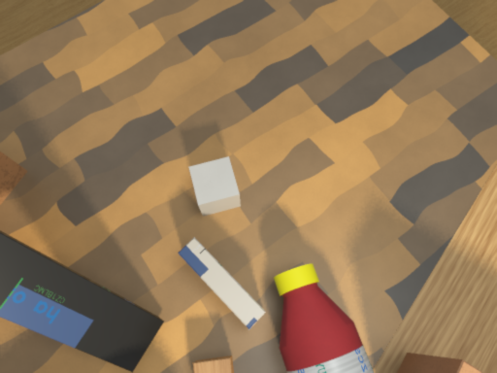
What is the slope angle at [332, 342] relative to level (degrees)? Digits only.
10
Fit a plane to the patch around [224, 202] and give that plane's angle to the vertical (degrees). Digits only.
1
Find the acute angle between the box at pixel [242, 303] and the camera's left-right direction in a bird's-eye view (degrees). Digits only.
45
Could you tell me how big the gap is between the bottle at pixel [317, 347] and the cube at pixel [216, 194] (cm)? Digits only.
6.6
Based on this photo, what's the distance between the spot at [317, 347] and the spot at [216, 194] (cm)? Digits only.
12.8
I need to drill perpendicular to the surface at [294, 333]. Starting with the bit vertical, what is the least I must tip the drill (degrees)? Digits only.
47
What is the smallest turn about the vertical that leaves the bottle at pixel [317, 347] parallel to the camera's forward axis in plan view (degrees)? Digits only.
17
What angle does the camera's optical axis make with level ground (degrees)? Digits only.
71
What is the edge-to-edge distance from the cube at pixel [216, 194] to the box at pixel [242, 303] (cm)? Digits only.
2.5
